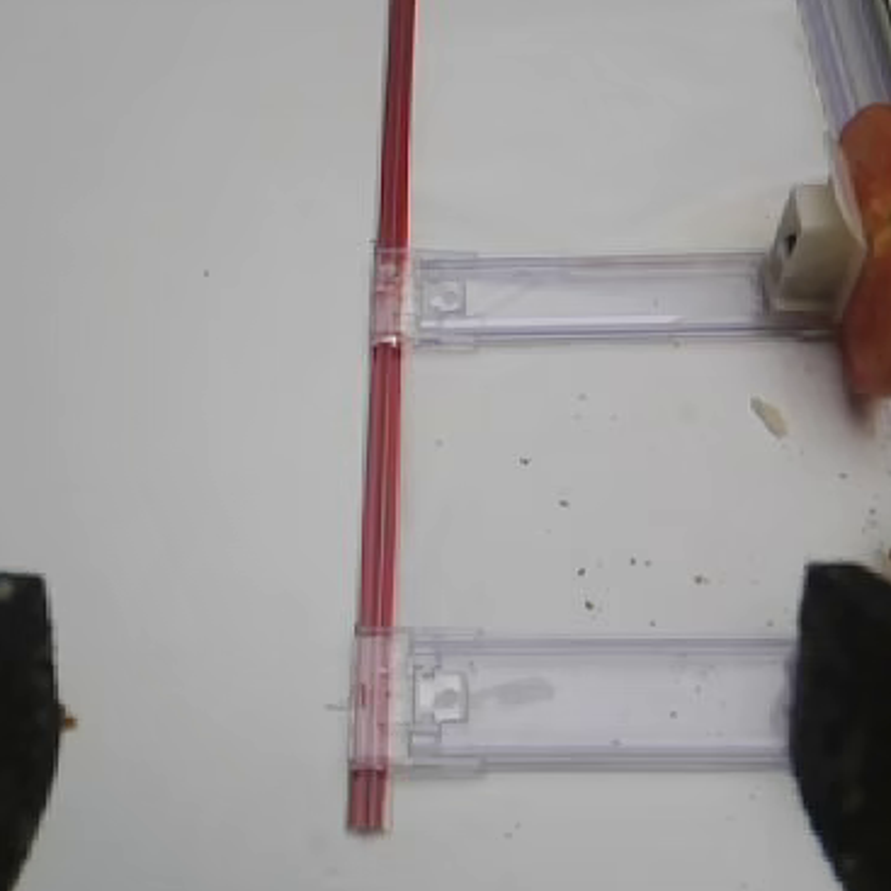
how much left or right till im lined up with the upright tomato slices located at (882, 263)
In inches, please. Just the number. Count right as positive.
5.4

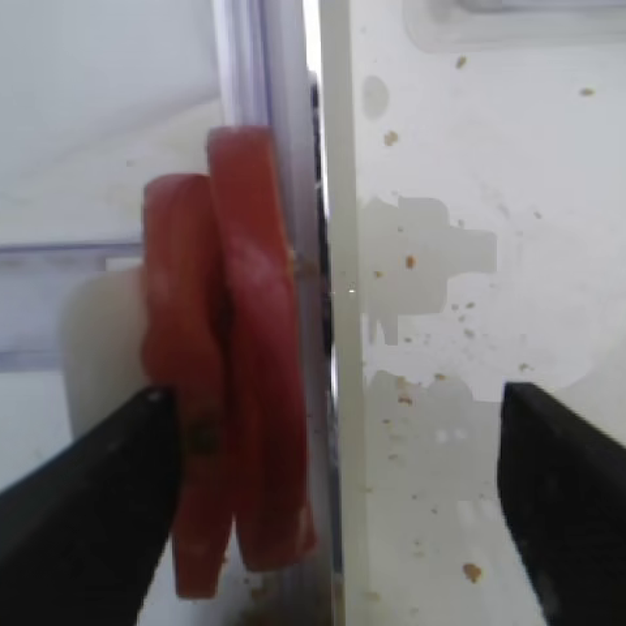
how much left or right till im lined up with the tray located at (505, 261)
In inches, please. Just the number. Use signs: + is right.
1.8

